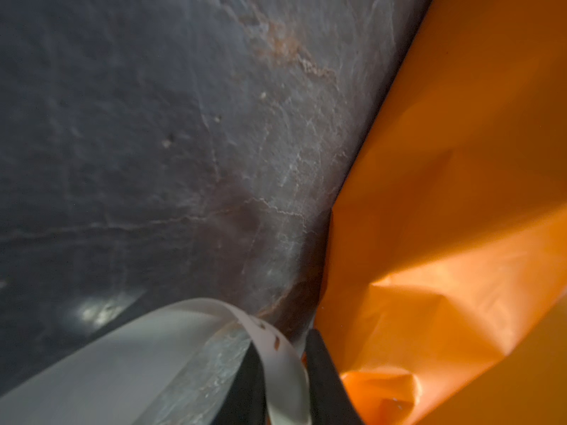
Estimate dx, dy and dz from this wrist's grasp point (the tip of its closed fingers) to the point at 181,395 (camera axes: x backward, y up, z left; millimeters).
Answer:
(-1, -19, 39)

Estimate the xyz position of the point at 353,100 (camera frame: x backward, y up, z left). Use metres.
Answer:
(-0.121, 0.053, -0.036)

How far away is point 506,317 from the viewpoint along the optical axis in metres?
0.10

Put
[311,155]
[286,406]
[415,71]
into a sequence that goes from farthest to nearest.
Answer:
1. [415,71]
2. [311,155]
3. [286,406]

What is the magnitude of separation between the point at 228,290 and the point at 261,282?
0.02 metres

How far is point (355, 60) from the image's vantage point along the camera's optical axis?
0.11 meters

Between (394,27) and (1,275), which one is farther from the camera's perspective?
(394,27)

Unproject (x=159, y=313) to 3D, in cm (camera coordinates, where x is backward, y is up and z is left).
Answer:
(-7.3, -2.9, 3.8)

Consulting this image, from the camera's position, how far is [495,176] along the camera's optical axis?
0.299ft

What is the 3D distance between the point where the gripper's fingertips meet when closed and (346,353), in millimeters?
31

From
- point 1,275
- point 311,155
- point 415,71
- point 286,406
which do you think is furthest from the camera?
point 415,71

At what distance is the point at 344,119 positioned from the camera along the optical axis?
0.399ft

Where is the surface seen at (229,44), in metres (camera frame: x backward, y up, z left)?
(-0.062, 0.041, 0.014)

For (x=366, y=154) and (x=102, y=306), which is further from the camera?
(x=366, y=154)

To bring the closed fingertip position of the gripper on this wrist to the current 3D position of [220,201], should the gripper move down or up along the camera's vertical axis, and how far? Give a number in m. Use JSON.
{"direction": "up", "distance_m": 0.053}

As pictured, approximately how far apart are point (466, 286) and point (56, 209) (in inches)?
5.07

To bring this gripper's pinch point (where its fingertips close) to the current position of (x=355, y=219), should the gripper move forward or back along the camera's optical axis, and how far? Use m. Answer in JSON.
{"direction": "forward", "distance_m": 0.032}

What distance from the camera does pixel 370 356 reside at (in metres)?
0.10

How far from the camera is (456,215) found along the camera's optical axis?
0.10 metres

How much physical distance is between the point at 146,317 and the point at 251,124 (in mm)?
63

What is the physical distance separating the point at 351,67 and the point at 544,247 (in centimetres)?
9.9

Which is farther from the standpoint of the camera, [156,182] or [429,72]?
[429,72]

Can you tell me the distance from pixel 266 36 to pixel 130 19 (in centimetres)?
3.7

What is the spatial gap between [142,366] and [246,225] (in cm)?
5.3

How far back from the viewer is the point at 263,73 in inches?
2.88

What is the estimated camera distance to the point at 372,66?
12.6cm

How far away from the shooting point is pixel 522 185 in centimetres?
8.6
